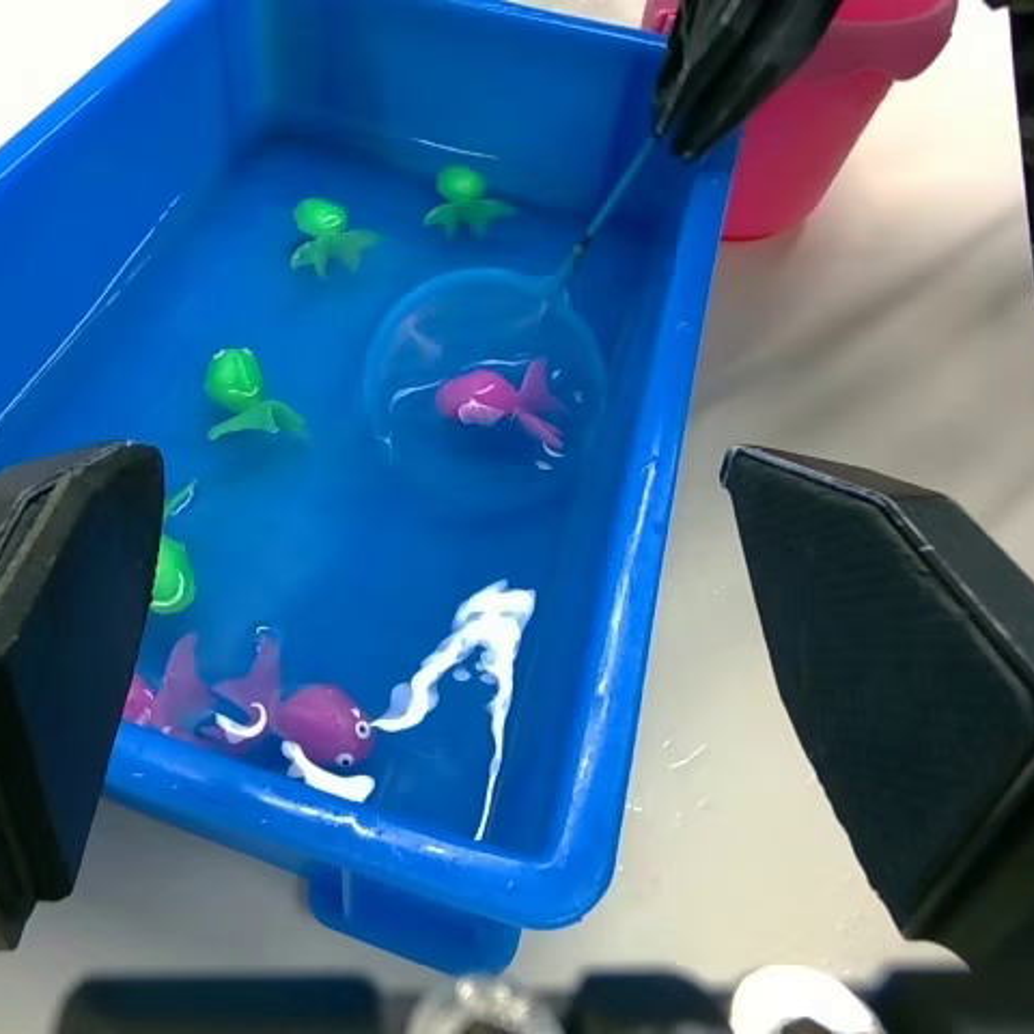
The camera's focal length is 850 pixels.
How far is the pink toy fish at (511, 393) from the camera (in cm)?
28.1
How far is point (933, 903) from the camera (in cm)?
6.6
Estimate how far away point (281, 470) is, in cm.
26.2
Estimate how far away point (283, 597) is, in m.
0.235
